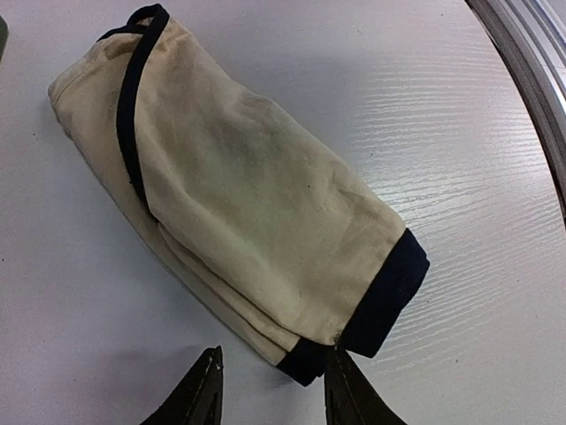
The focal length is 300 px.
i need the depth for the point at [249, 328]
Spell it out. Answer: four inches
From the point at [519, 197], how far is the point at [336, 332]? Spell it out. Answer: five inches
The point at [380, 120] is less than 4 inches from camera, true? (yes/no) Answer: no
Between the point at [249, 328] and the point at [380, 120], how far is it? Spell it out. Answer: five inches
